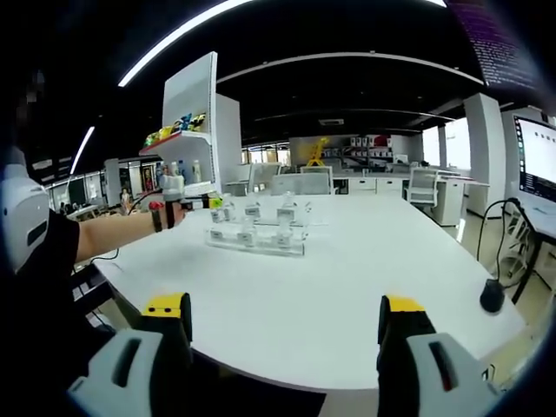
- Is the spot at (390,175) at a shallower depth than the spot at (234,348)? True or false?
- false
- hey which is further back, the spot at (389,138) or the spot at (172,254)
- the spot at (389,138)
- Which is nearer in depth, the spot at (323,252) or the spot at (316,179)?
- the spot at (323,252)
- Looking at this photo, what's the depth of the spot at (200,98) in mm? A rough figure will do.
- 1198 mm
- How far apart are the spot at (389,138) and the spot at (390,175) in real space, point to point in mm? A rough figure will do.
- 3144 mm
